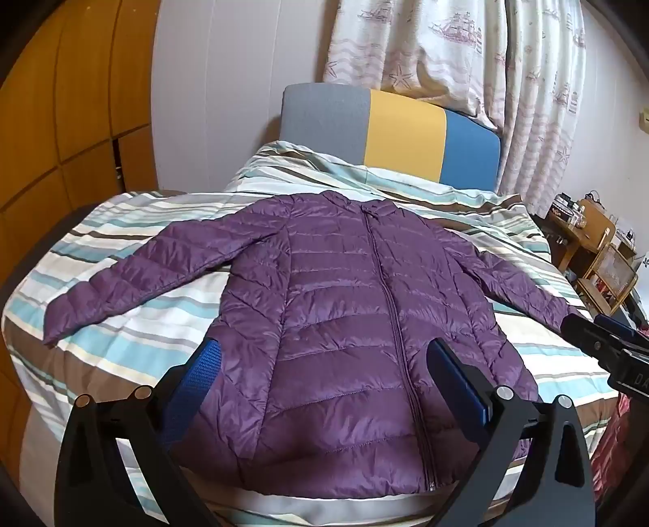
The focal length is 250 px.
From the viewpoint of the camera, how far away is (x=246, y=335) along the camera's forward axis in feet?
0.924

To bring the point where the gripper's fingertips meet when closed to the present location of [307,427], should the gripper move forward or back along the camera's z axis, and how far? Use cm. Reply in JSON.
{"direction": "forward", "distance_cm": 7.0}

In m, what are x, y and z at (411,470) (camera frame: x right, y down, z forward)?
(0.078, 0.177, 0.161)

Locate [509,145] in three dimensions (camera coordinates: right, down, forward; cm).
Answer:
(103.4, -70.7, 98.8)

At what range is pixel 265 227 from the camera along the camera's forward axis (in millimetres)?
434

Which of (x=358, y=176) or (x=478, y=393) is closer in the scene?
(x=478, y=393)

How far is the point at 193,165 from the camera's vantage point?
1353mm

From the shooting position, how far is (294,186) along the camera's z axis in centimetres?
70.1

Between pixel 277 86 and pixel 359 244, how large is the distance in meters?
1.176

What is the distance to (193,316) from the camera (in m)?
0.300

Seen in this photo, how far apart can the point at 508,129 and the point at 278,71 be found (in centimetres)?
129.7

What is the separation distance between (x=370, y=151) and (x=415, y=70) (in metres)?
0.524

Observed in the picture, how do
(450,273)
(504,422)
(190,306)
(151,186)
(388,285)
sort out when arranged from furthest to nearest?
1. (151,186)
2. (450,273)
3. (388,285)
4. (190,306)
5. (504,422)

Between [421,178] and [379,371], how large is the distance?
1.044 m

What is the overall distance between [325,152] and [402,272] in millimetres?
796

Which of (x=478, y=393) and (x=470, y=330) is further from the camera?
(x=470, y=330)

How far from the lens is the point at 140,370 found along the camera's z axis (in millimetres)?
232

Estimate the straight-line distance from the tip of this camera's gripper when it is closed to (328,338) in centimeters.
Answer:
16.1

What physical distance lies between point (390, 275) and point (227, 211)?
0.371 m

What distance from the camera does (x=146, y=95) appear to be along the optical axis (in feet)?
3.152

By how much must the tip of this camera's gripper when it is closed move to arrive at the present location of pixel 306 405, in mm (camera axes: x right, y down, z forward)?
(-17, 95, 89)

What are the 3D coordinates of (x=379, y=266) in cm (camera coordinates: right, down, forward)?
(9.5, -0.9, 42.4)

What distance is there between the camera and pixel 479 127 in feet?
3.193

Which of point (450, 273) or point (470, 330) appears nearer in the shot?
point (470, 330)

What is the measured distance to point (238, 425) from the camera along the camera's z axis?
20.0 centimetres

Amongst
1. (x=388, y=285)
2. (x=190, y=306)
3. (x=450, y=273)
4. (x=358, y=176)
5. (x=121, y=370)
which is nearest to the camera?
(x=121, y=370)

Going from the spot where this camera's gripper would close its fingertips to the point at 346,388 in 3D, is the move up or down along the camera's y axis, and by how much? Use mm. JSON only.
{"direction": "down", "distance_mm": 83}
